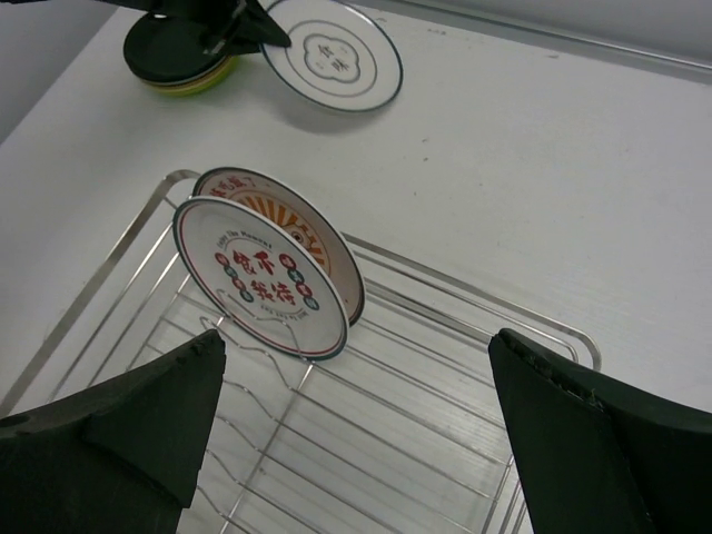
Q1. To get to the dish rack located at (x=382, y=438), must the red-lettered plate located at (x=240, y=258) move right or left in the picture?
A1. right

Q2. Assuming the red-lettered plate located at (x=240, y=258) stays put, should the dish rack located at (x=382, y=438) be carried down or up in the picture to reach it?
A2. up

